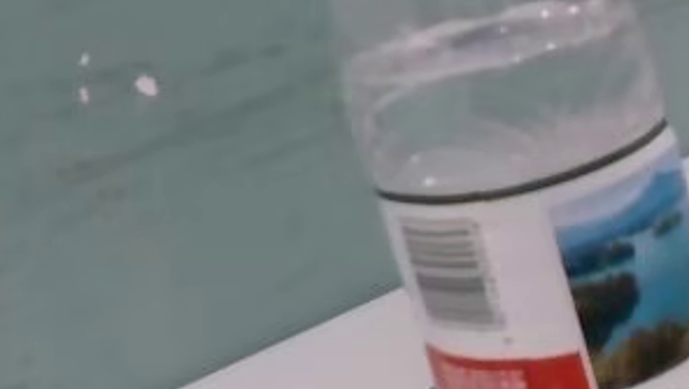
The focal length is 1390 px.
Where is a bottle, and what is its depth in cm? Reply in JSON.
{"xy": [499, 82], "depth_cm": 27.6}
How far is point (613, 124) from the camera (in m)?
0.281
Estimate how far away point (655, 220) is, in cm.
28.5
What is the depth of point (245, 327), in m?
0.599
